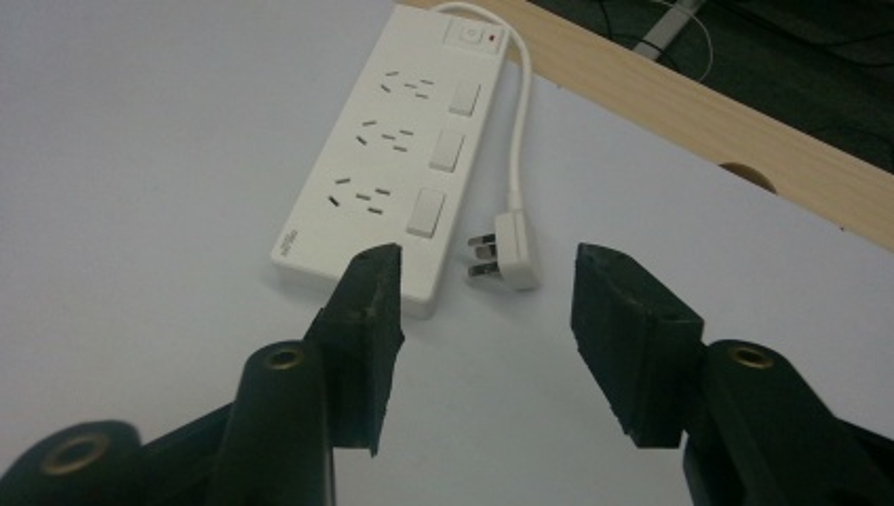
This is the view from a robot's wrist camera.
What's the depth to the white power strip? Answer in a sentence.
The white power strip sits about 0.258 metres away.
